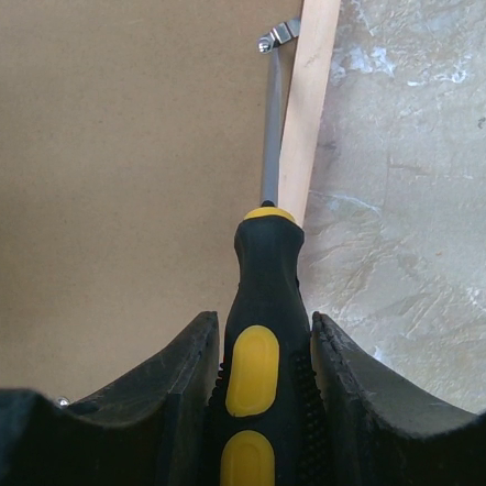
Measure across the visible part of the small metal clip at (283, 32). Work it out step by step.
Actual size: about 2.0 cm
Edges: (258, 46), (299, 25)
Apparent size = sqrt((299 - 258)^2 + (46 - 25)^2) = 46 px
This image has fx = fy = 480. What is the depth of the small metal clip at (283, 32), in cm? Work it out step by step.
Depth = focal length * actual size / apparent size = 480 * 2.0 / 46 = 20.9 cm
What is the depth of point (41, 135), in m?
0.224
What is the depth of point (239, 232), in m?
0.142
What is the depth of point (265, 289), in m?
0.126
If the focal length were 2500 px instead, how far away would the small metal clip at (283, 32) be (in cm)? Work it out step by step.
Depth = focal length * actual size / apparent size = 2500 * 2.0 / 46 = 108.7 cm
